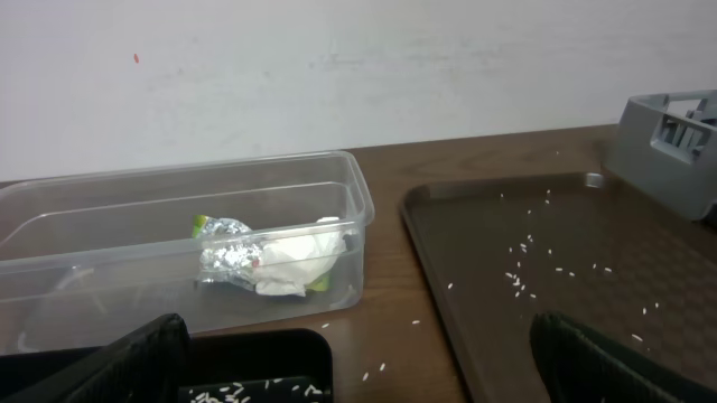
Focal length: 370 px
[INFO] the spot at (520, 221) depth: 16.6 in.
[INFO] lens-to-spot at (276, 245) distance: 10.4 in.
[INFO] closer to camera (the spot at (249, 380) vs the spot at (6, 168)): The spot at (249, 380).
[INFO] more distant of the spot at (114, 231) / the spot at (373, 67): The spot at (373, 67).
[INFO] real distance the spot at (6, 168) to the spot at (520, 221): 29.5 in.
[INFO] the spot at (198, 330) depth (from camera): 11.8 in.
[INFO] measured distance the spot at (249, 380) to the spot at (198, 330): 2.7 in.
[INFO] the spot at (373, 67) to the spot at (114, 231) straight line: 16.3 in.
